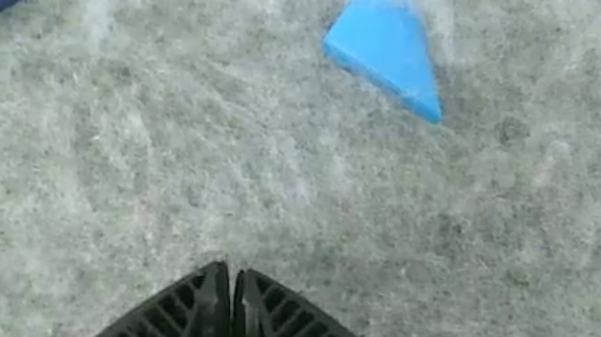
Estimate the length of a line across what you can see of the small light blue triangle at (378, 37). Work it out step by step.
Physical span ≈ 2.7 cm
Opposite edges: (325, 49), (423, 28)
Apparent span = √((423 - 325)² + (49 - 28)²) = 100 px
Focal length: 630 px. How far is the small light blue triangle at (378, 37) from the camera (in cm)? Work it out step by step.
Depth = focal length × physical span / apparent span = 630 × 2.7 / 100 = 17.0 cm
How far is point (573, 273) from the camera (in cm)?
16.6
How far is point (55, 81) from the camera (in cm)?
14.9
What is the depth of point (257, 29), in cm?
16.0
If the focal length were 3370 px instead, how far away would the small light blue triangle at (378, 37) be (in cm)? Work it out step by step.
Depth = focal length × physical span / apparent span = 3370 × 2.7 / 100 = 91.0 cm
